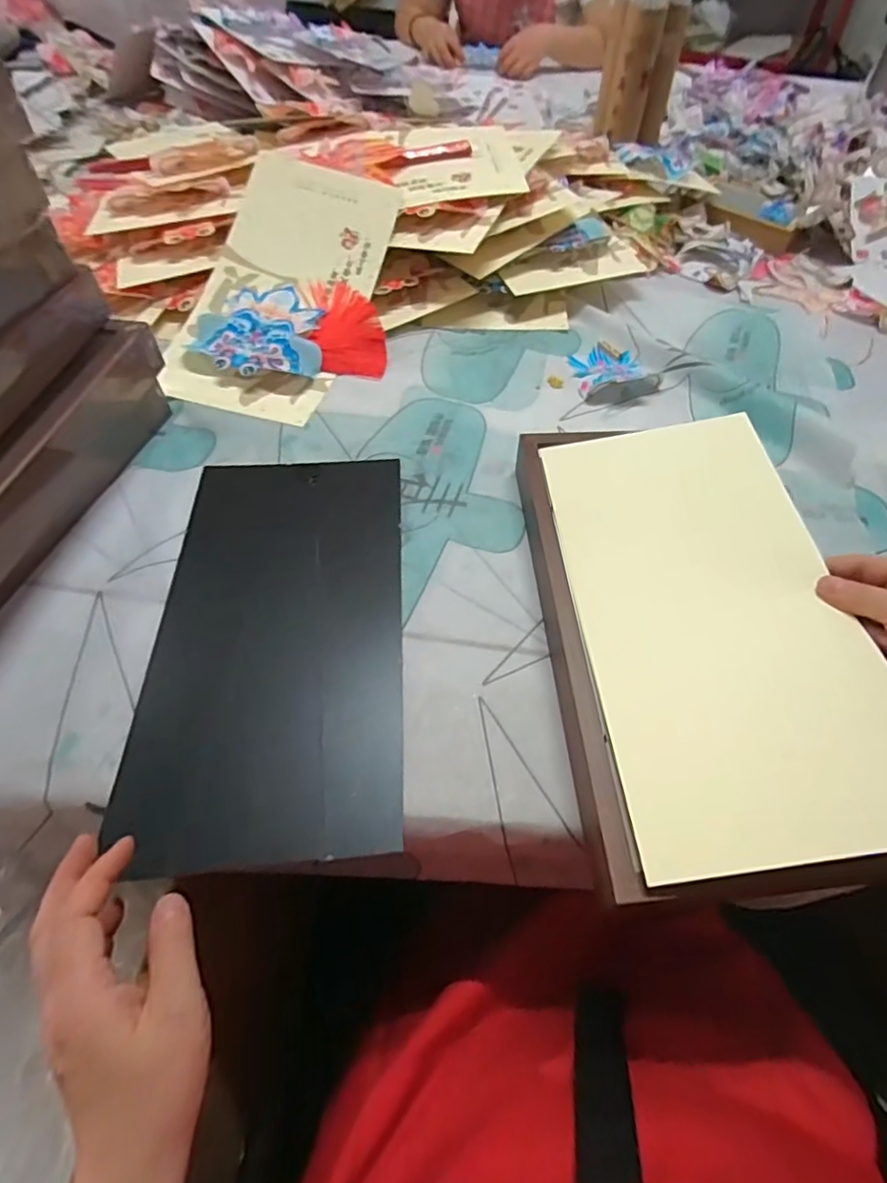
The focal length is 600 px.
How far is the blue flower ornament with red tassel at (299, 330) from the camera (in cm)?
63.1
